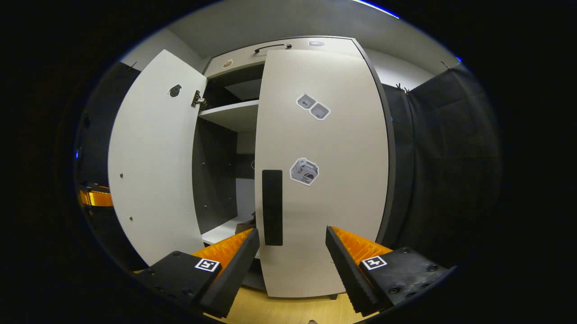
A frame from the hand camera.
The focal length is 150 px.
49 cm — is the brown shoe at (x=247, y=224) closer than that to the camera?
yep
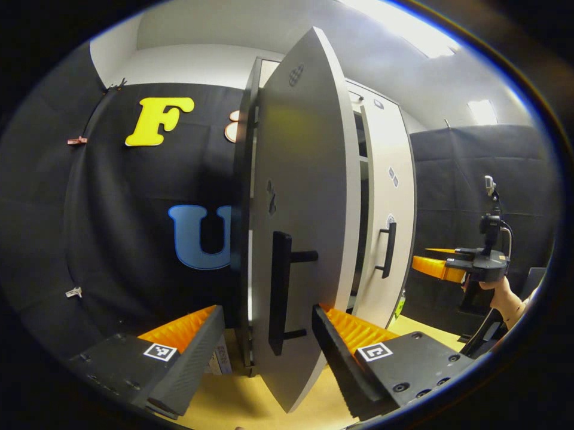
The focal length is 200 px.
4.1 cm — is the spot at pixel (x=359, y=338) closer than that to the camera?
nope
